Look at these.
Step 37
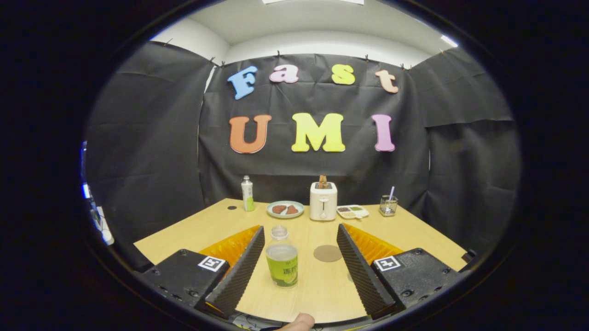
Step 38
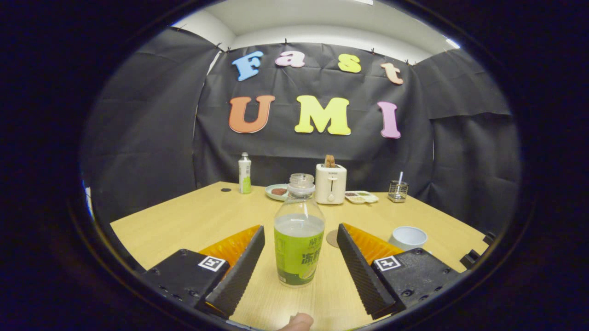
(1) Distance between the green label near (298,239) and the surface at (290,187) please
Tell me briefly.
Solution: My estimate is 69 millimetres.
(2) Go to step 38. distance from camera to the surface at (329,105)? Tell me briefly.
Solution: It's roughly 859 millimetres from the lens.
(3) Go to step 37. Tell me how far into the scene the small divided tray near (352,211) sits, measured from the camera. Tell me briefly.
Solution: Depth: 724 millimetres.
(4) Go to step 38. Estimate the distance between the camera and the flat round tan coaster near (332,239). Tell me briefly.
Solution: Maybe 321 millimetres.
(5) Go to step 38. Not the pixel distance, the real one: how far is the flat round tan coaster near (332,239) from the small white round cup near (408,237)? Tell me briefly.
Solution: Roughly 188 millimetres.
